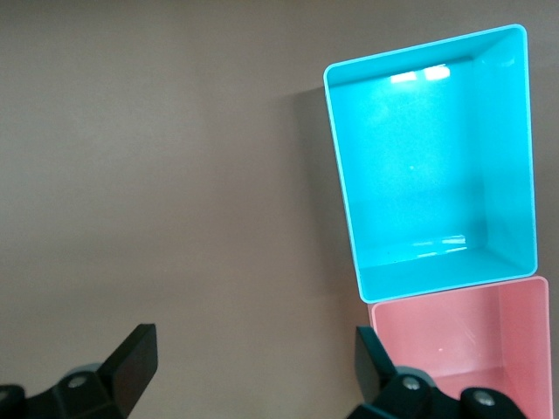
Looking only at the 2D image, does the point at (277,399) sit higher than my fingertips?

No.

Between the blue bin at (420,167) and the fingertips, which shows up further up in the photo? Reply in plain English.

The blue bin at (420,167) is further up in the photo.

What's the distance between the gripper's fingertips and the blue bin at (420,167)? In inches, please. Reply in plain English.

approx 17.6 inches

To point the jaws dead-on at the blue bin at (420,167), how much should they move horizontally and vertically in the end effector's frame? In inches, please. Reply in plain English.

It's 9.1 inches to the right and 3.4 inches up.

